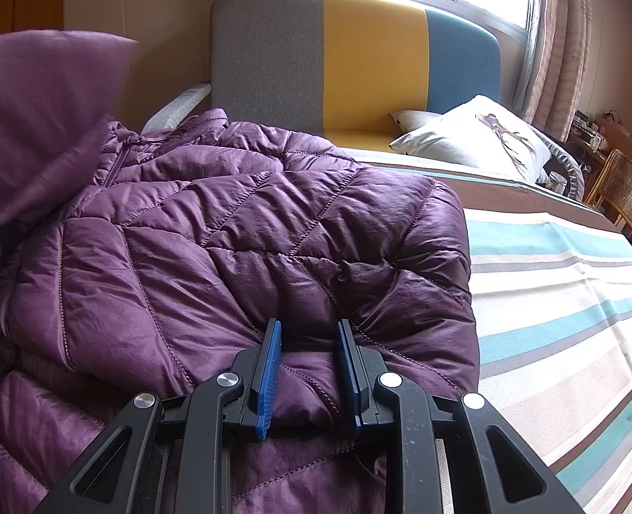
The range from the camera to pixel (352, 125) is 90.7cm.
The real-world distance between pixel (380, 200) and pixel (109, 277) is approximately 15.9cm.
The distance from the camera to pixel (109, 277) is 11.1cm.
The z-distance from the camera to pixel (137, 207) is 14.7cm.
Pixel (350, 311) sits 12.8cm from the camera.
In camera coordinates, pixel (250, 269) has a depth of 12.9cm.
Looking through the camera, pixel (380, 200) is about 16.1cm away.
